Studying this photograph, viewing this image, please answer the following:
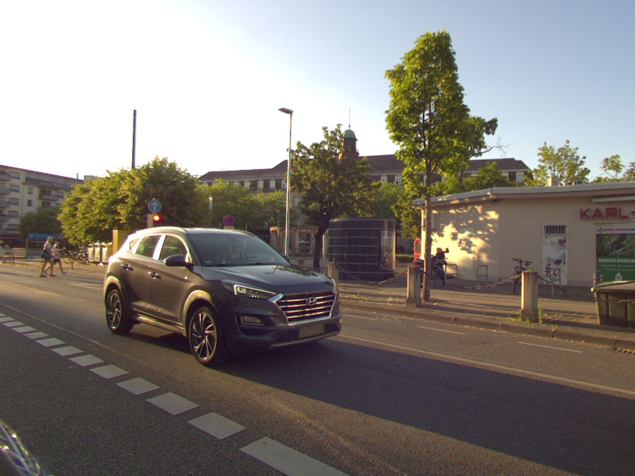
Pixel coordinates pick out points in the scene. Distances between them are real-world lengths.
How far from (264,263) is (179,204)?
25.4 m

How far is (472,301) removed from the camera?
11.6 meters

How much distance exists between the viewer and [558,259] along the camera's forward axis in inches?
660

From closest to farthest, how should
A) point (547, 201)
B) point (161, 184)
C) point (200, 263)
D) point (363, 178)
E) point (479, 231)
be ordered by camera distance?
point (200, 263), point (547, 201), point (479, 231), point (363, 178), point (161, 184)

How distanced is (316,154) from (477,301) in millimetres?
13425

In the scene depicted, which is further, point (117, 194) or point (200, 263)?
point (117, 194)

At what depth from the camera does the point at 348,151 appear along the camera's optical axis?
919 inches

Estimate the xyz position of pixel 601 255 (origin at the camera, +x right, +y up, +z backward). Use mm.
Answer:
(11217, -681, -16024)

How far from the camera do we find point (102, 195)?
33.0m

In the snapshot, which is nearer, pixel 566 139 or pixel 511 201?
pixel 511 201

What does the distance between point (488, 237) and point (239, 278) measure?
16.0 metres

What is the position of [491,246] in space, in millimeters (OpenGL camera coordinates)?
(7636, -367, -18202)

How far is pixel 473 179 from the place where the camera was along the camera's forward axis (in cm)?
2882

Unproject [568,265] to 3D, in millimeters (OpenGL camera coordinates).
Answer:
(10155, -1079, -16554)

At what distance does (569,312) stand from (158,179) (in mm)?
26949

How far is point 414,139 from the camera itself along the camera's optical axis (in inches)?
434

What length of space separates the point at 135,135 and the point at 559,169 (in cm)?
3122

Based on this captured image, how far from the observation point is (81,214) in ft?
120

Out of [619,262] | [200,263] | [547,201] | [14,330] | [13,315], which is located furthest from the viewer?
[547,201]

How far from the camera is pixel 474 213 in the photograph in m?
19.2

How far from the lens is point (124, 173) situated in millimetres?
33247

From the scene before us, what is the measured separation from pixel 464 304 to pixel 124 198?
26.4m

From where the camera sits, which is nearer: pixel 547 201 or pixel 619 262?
pixel 619 262
